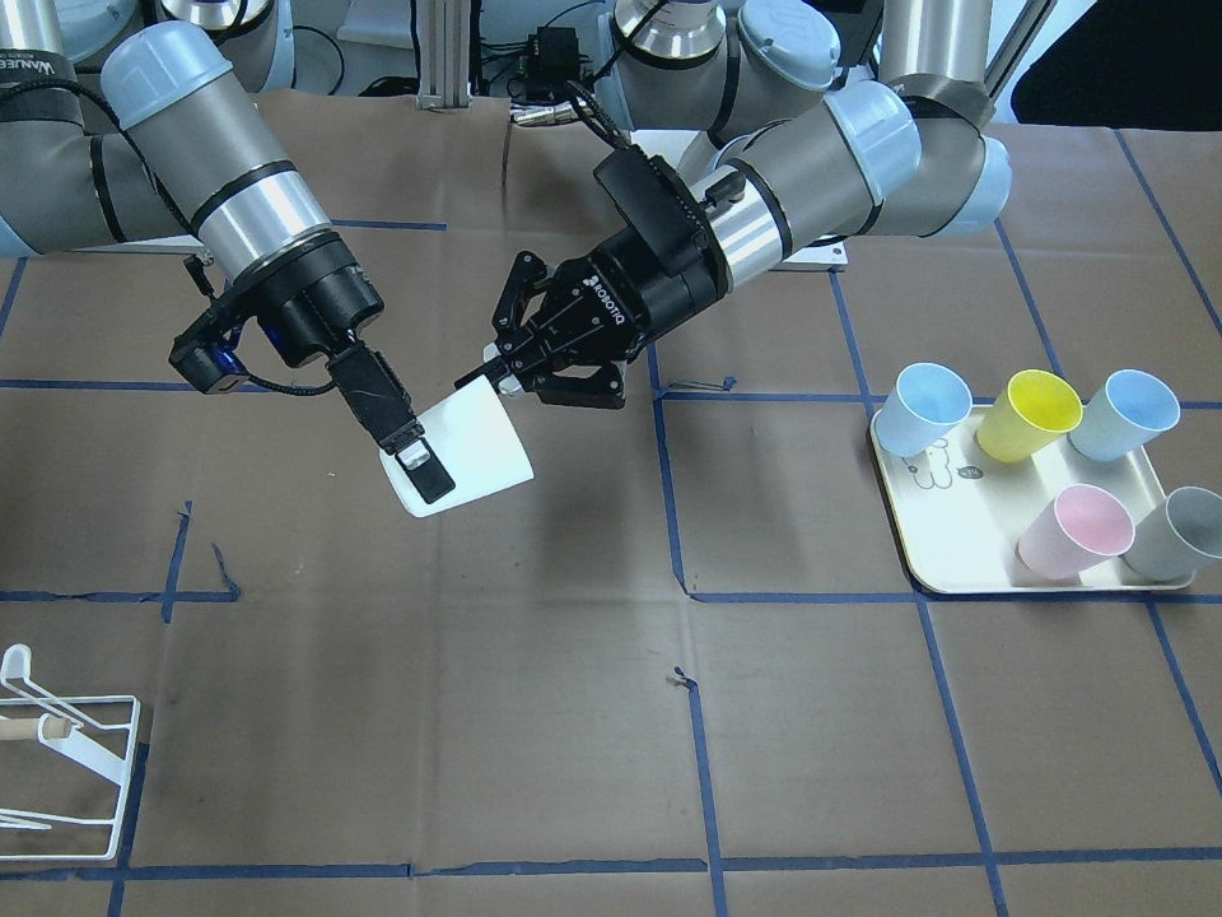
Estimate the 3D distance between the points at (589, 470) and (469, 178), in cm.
44.3
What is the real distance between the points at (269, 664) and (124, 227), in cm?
40.0
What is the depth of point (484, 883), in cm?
72.9
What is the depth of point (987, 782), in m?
0.792
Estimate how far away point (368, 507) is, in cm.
89.7
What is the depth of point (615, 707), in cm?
80.7
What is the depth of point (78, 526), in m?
0.870
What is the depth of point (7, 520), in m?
0.869
